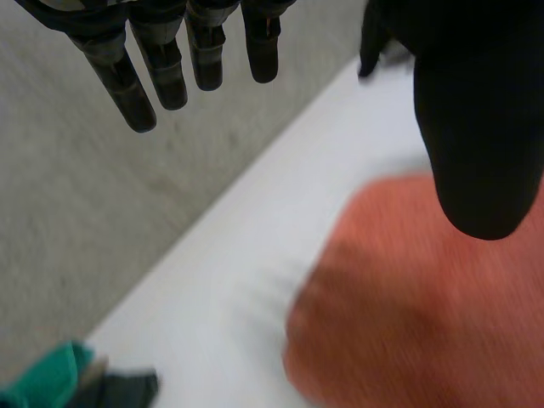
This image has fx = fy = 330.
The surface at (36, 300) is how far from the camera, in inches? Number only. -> 21.8
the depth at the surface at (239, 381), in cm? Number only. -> 28.9
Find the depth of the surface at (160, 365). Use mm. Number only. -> 380
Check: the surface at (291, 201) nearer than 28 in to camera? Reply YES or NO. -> YES
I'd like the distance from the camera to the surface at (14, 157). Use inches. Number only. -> 20.8
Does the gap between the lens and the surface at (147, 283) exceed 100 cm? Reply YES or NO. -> NO
